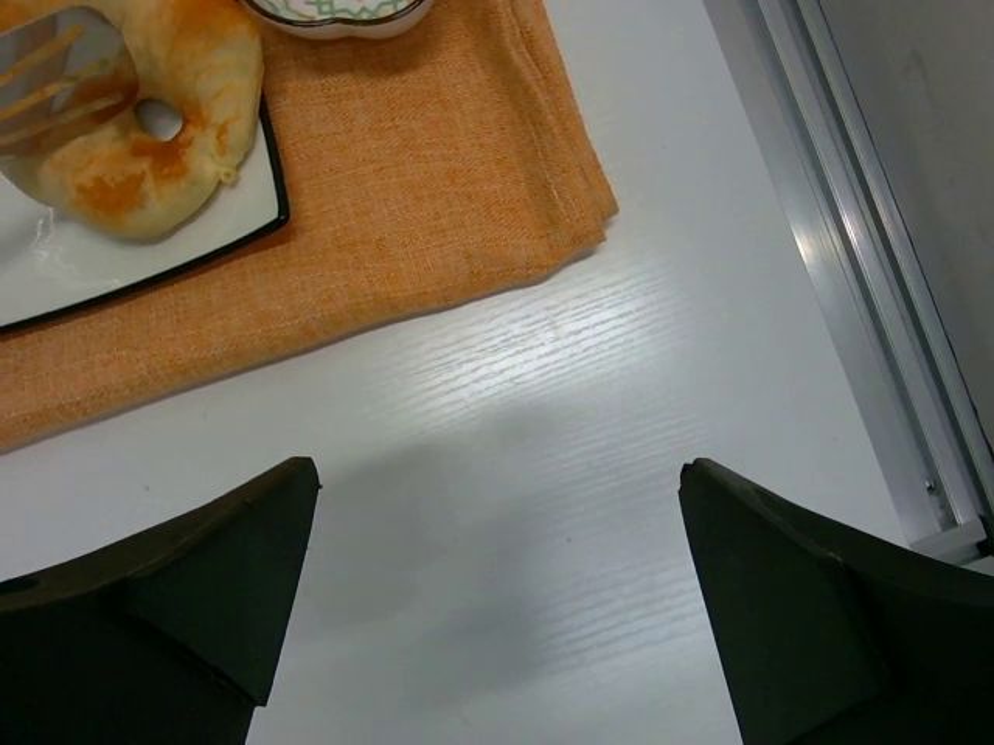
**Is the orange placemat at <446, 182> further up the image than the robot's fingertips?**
Yes.

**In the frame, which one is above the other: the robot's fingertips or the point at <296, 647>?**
In the frame, the robot's fingertips are above the point at <296, 647>.

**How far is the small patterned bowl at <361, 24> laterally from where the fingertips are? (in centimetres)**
Looks like 5.3 cm left.

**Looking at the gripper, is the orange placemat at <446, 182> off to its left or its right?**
Pretty sure it's left.

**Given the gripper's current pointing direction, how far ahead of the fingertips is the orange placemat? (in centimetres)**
The orange placemat is 15.5 cm ahead.

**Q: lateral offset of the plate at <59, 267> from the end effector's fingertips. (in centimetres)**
About 18.5 cm left, I think.

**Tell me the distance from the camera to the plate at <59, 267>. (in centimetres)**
Roughly 25.4 cm from the viewpoint.

